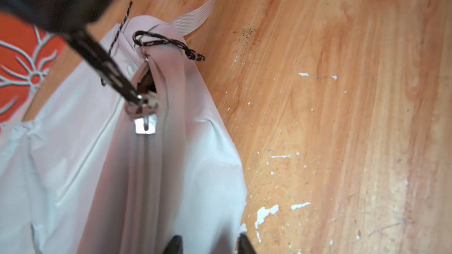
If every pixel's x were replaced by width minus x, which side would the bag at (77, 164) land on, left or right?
right
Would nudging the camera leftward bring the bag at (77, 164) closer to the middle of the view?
yes
